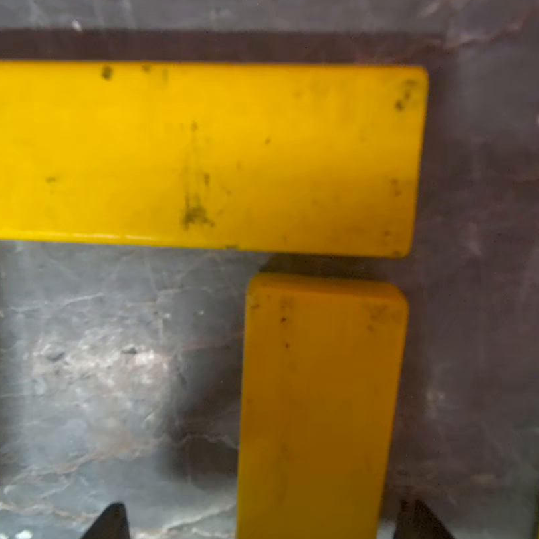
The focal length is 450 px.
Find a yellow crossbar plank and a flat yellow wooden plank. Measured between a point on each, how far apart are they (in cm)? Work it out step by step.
Yellow crossbar plank: at (167, 157), depth ≈ 8.0 cm
Flat yellow wooden plank: at (314, 415), depth ≈ 8.9 cm
Offset in the image plane ≈ 5.3 cm
Depth offset = 8.9 − 8.0 = 0.9 cm
Total distance = √(offset in the image plane² + depth offset²) = √(5.3² + 0.9²) = 5.4 cm
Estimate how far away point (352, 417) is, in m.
0.088
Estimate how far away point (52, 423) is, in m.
0.110
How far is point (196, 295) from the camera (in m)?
0.101
